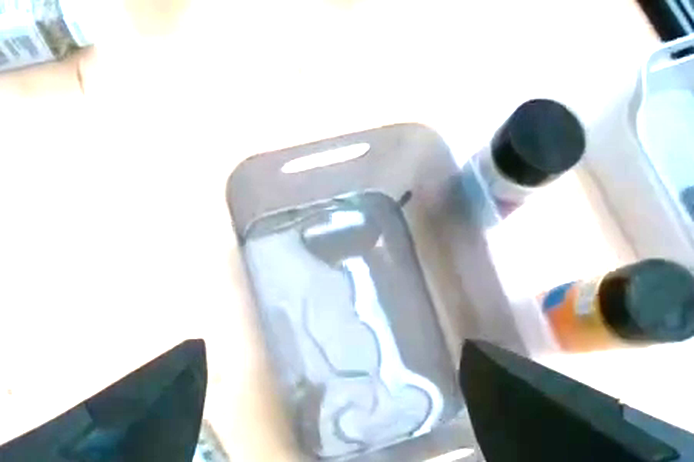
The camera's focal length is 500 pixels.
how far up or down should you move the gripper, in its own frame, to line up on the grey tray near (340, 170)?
Up: 0.7 cm
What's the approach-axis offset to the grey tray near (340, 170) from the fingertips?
~24.2 cm
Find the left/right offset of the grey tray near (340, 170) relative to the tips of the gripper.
Right: 2.1 cm
